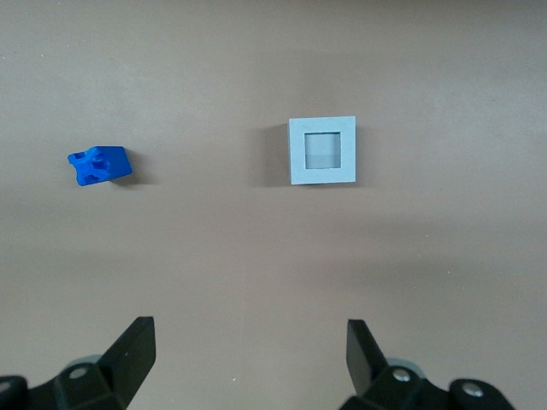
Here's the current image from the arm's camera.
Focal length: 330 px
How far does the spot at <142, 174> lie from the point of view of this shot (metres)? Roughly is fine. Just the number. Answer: 0.53
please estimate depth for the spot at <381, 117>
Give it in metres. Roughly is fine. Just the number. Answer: 0.53
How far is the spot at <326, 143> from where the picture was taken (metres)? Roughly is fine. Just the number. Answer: 0.46
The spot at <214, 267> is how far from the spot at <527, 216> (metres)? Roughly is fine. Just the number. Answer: 0.54
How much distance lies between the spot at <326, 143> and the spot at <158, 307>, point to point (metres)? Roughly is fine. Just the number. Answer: 0.40
